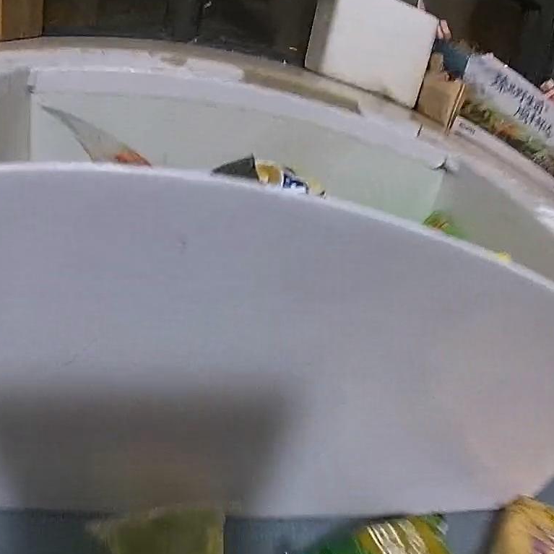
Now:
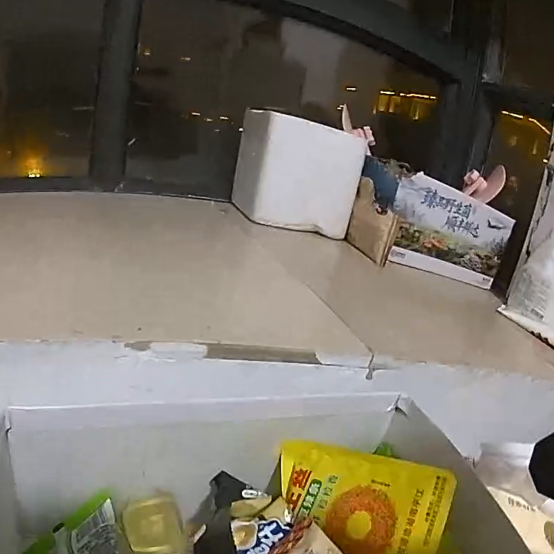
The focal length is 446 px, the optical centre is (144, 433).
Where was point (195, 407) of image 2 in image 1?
[222, 90]
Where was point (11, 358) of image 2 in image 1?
[51, 65]
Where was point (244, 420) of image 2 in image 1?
[275, 117]
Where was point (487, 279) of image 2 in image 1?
out of view
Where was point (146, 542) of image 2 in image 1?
hidden
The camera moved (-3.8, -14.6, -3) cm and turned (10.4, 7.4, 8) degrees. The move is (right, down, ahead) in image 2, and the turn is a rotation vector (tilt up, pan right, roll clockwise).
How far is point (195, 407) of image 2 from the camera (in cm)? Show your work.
Same point in image 1: (222, 90)
Lens distortion: too large to triangulate
Depth by eye ≈ 26.3 cm
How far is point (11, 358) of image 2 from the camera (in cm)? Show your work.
Same point in image 1: (51, 65)
Lens distortion: too large to triangulate
Depth by eye ≈ 28.0 cm
